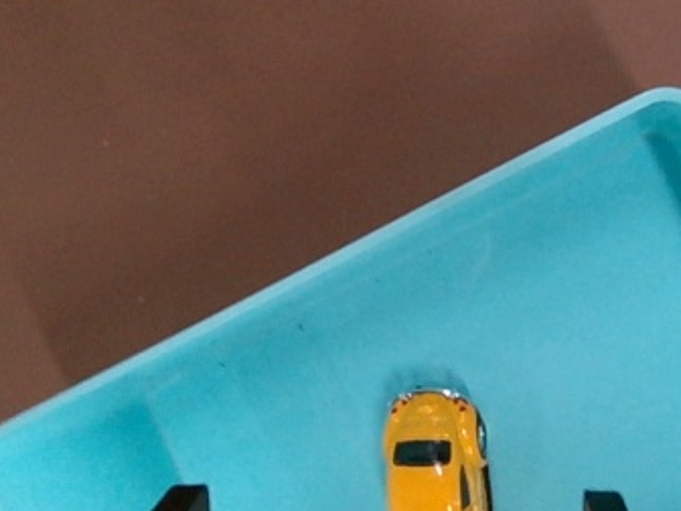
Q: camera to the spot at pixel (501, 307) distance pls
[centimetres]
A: I'd say 35.5 centimetres.
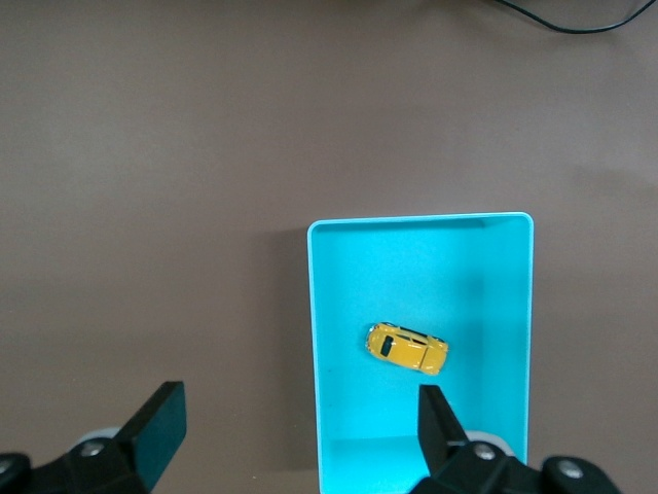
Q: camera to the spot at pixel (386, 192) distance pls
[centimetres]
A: I'd say 51.0 centimetres.
